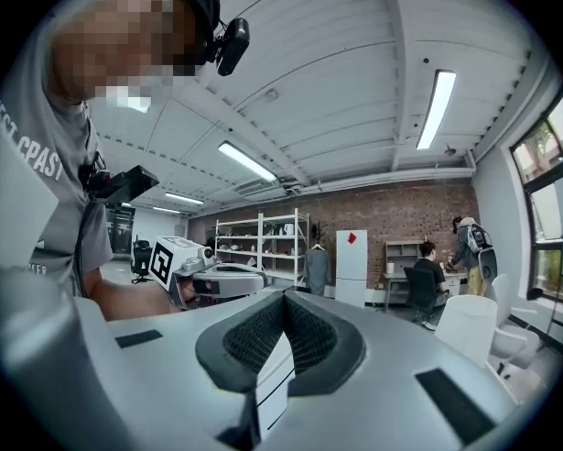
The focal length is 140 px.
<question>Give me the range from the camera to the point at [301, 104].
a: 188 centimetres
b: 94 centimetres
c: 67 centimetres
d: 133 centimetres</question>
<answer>d</answer>
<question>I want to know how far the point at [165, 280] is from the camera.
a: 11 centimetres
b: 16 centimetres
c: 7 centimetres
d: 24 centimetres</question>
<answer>b</answer>
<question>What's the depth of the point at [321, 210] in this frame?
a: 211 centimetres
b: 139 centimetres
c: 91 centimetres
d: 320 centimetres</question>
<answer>d</answer>
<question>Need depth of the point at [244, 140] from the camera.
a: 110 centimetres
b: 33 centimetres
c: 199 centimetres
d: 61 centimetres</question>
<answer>c</answer>
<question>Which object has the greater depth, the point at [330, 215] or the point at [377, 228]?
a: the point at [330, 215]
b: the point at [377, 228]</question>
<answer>a</answer>
